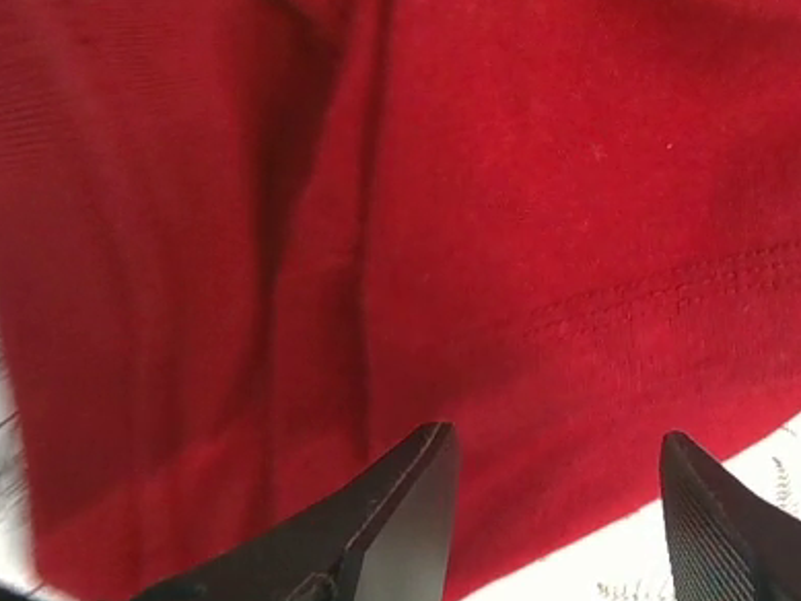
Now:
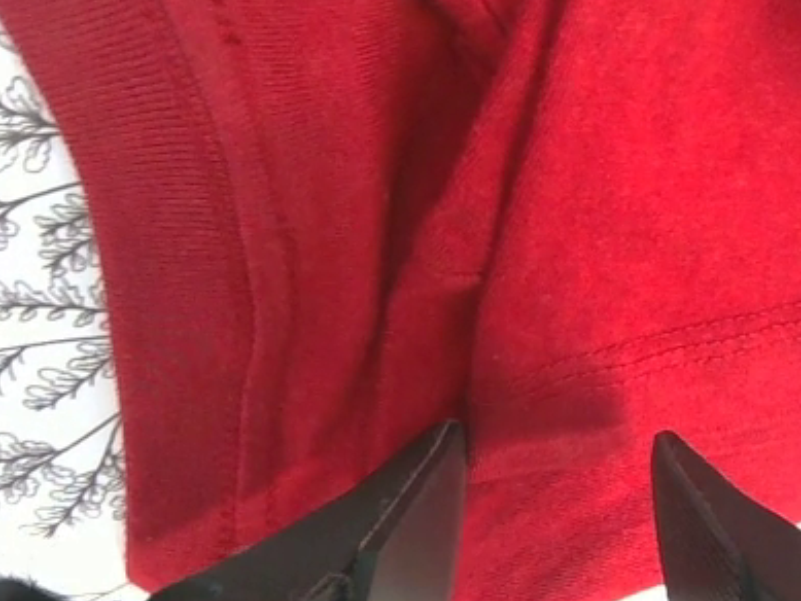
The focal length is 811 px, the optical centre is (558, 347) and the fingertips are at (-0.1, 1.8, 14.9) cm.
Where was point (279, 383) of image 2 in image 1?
[166, 369]
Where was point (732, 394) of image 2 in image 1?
[622, 361]
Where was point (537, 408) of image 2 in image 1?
[435, 386]
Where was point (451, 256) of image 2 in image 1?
[324, 236]
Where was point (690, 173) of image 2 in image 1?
[547, 147]
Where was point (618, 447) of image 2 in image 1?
[521, 417]
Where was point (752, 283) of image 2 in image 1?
[627, 252]
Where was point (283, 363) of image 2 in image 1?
[168, 349]
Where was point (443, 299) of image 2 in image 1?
[323, 278]
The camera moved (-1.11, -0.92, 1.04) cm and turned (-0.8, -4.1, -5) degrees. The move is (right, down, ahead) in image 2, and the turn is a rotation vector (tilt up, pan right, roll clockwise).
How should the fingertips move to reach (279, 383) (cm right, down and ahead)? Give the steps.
Same point in image 1: (166, 369)
Lens distortion: small
With the camera's turn undone = (166, 369) rotated by (0.8, 4.1, 5) degrees = (235, 326)
Shift in y = 326 − 383 = -57 px
Pixels from centre = 326 − 347 = -21 px
Depth = (focal length × move down − pixels from centre × move ahead) ÷ shift = (811 × (-0.92) − (-21) × 1.04) ÷ (-57) = (-746.12 − (-21.84)) ÷ (-57) = -724.28 ÷ (-57) = 12.7 cm
Right of the camera = (x − centre x) × depth ÷ focal length = (279 − 558) × 12.7 ÷ 811 = -4.4 cm
Down from the camera = (y − centre y) × depth ÷ focal length = (383 − 347) × 12.7 ÷ 811 = 0.6 cm
Offset = (right, down, depth) − fingertips = (-4.4, 0.6, 12.7) − (-0.1, 1.8, 14.9) = (-4.3, -1.2, -2.2) cm
If I closed now, would that point be between the fingertips? no
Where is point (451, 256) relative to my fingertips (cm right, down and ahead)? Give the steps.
Same point in image 1: (324, 236)
Lens distortion: small
With the camera's turn undone = (324, 236) rotated by (0.8, 4.1, 5) degrees = (396, 209)
Shift in x = 396 − 451 = -55 px
Pixels from centre = 396 − 558 = -162 px
Depth = (focal length × move right − pixels from centre × move ahead) ÷ shift = (811 × (-1.11) − (-162) × 1.04) ÷ (-55) = (-900.21 − (-168.48)) ÷ (-55) = -731.73 ÷ (-55) = 13.3 cm
Right of the camera = (x − centre x) × depth ÷ focal length = (451 − 558) × 13.3 ÷ 811 = -1.8 cm
Down from the camera = (y − centre y) × depth ÷ focal length = (256 − 347) × 13.3 ÷ 811 = -1.5 cm
Offset = (right, down, depth) − fingertips = (-1.8, -1.5, 13.3) − (-0.1, 1.8, 14.9) = (-1.7, -3.3, -1.6) cm
If I closed now, would that point be between the fingertips? no
